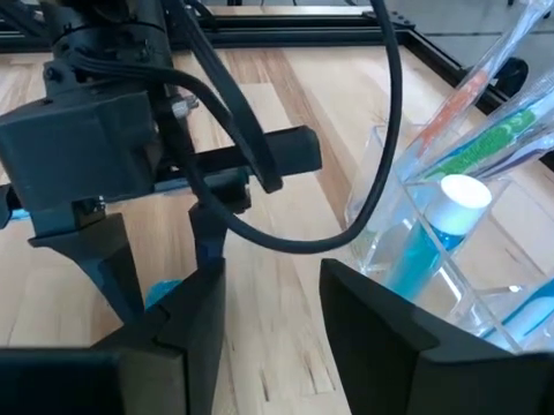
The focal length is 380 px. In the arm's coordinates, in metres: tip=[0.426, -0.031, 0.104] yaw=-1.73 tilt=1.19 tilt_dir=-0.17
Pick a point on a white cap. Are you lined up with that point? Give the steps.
White cap: pixel (463, 201)
Where the gripper would land if lowered vertically: below the picture
Offset right in the picture ~ 0.092 m
Offset up in the picture ~ 0.059 m
Picture right, in the arm's axes = (cos(yaw), sin(yaw)) = (cos(-1.73), sin(-1.73)) = (-0.159, -0.987)
Picture up, in the arm's axes = (-sin(yaw), cos(yaw)) = (0.987, -0.159)
Move = offset right * picture right + offset up * picture up = 0.092 * (-0.159, -0.987) + 0.059 * (0.987, -0.159) = (0.044, -0.100) m
Target = tip + move = (0.426, -0.031) + (0.044, -0.100) = (0.470, -0.131) m
Length of the move = sqrt(0.044**2 + (-0.100)**2) = 0.109 m
Lined up (within 0.02 m)? 0.109 >= 0.02, so no
